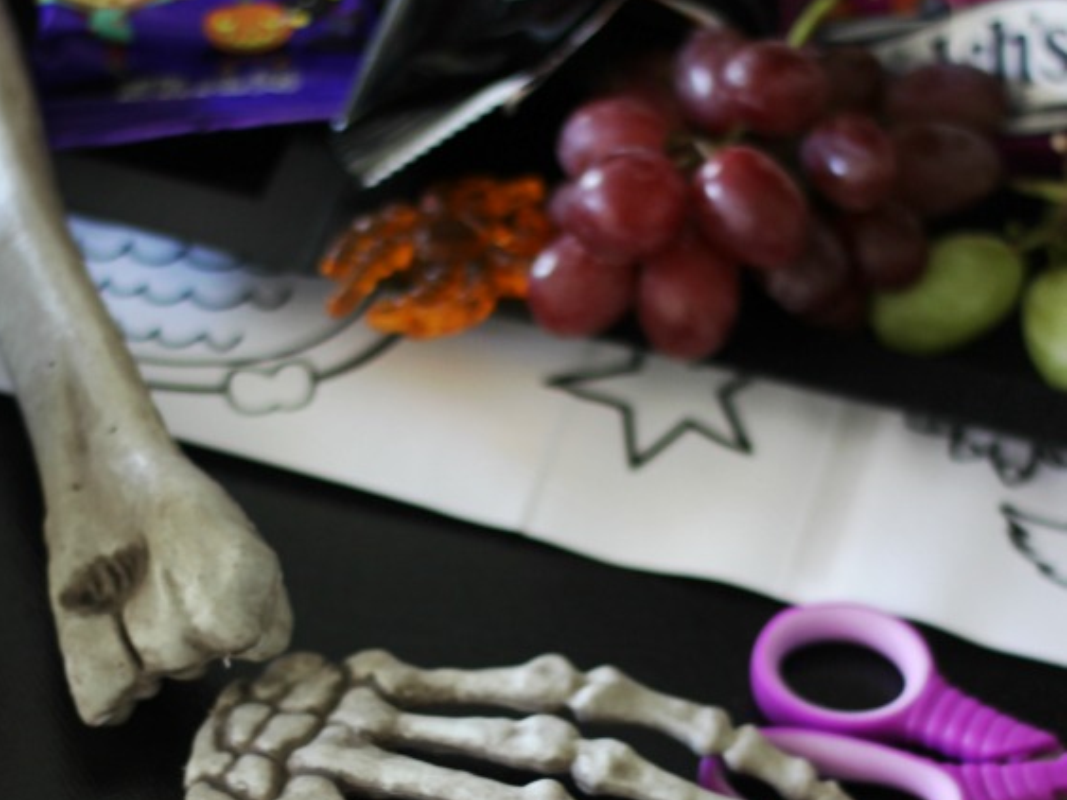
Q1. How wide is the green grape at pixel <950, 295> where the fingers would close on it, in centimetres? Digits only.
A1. 2.0

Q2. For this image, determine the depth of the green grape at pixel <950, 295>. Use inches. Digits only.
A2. 21.0

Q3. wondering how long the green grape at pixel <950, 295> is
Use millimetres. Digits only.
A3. 33

